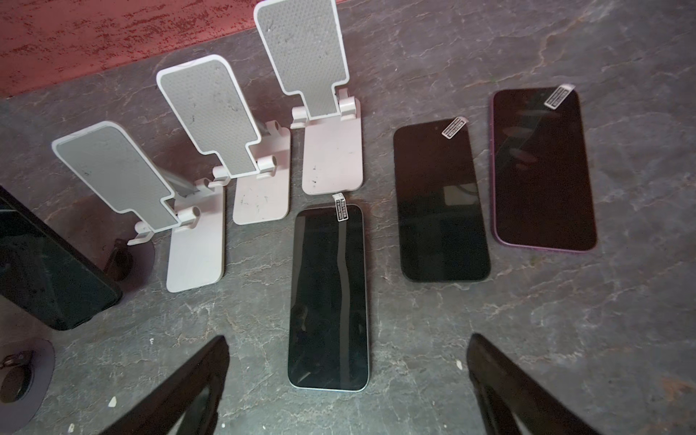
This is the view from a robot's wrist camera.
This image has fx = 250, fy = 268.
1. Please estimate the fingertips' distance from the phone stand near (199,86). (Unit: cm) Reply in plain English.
The separation between the fingertips and the phone stand near (199,86) measures 21.0 centimeters.
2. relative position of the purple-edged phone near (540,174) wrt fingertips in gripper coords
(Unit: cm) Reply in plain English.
Relative to the gripper's fingertips, the purple-edged phone near (540,174) is positioned 17.1 centimeters right, 1.9 centimeters up and 13.7 centimeters forward.
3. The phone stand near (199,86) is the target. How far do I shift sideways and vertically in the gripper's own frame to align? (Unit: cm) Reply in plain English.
Aligning the claw with the phone stand near (199,86) in the gripper frame takes 11.3 centimeters left and 8.2 centimeters up.
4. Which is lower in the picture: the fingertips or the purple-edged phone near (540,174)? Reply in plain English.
The fingertips are lower in the picture.
